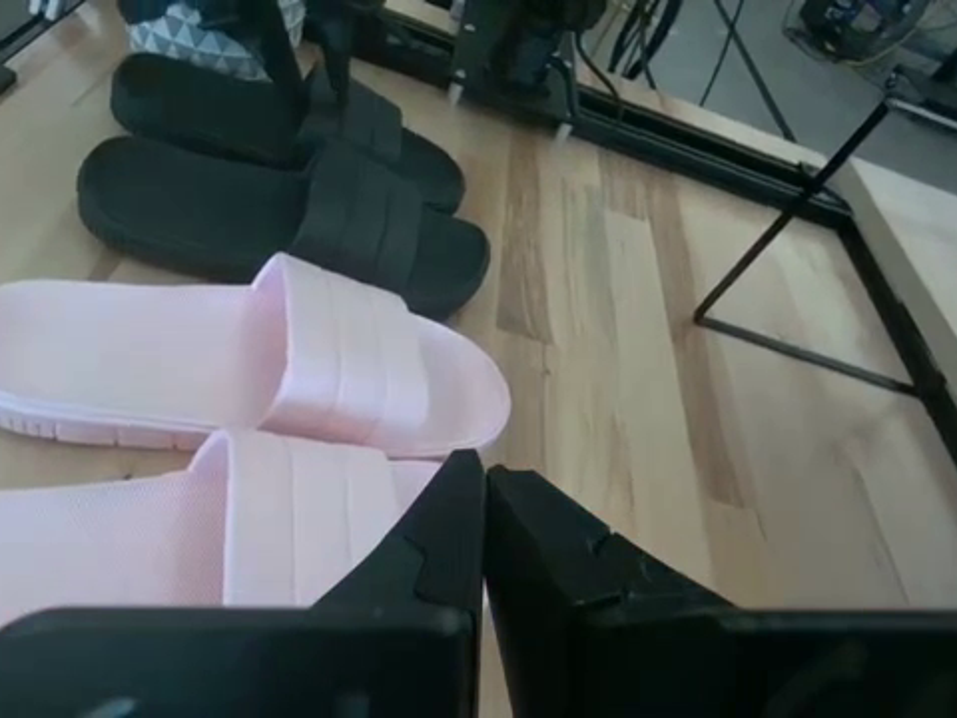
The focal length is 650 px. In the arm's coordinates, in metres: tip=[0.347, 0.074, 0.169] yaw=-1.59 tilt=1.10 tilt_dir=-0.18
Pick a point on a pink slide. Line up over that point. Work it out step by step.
Pink slide: pixel (122, 365)
Spot straight below the gripper: below the image
Gap right in the image ≈ -0.099 m
Gap up in the image ≈ 0.129 m
Image right, in the arm's axes = (cos(yaw), sin(yaw)) = (cos(-1.59), sin(-1.59)) = (-0.019, -1.000)
Image up, in the arm's axes = (-sin(yaw), cos(yaw)) = (1.000, -0.019)
Move = gap right × image right + gap up × image up = -0.099 × (-0.019, -1.000) + 0.129 × (1.000, -0.019) = (0.131, 0.097) m
Goal = tip + move = (0.347, 0.074) + (0.131, 0.097) = (0.478, 0.171) m
Length of the move = √(0.131² + 0.097²) = 0.163 m
Lined up before moving (within 0.02 m)? 0.163 ≥ 0.02, so no
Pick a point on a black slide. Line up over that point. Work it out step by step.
Black slide: pixel (198, 212)
Spot straight below the gripper: below the image
Gap right in the image ≈ -0.092 m
Gap up in the image ≈ 0.239 m
Image right, in the arm's axes = (cos(yaw), sin(yaw)) = (cos(-1.59), sin(-1.59)) = (-0.019, -1.000)
Image up, in the arm's axes = (-sin(yaw), cos(yaw)) = (1.000, -0.019)
Move = gap right × image right + gap up × image up = -0.092 × (-0.019, -1.000) + 0.239 × (1.000, -0.019) = (0.241, 0.087) m
Goal = tip + move = (0.347, 0.074) + (0.241, 0.087) = (0.588, 0.161) m
Length of the move = √(0.241² + 0.087²) = 0.256 m
Lined up before moving (within 0.02 m)? 0.256 ≥ 0.02, so no
